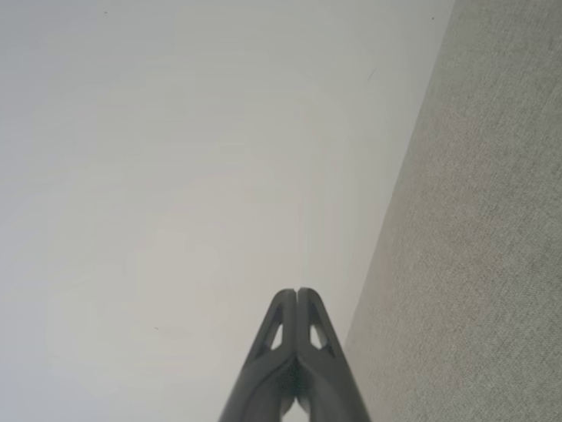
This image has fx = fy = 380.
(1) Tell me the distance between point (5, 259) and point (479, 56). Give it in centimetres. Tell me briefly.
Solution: Measured point to point, point (5, 259) and point (479, 56) are 61.7 cm apart.
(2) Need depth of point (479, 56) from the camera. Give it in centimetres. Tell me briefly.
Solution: Point (479, 56) appears at a camera distance of 25.5 cm.
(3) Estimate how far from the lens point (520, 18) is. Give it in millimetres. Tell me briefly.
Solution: Measured from the camera, point (520, 18) is 212 mm away.
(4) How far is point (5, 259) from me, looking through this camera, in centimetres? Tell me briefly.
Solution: From the lens, point (5, 259) is about 53.3 cm away.
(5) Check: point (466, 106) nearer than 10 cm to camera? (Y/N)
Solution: N
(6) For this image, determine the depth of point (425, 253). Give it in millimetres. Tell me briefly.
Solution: Point (425, 253) lies at roughly 287 mm from the camera.
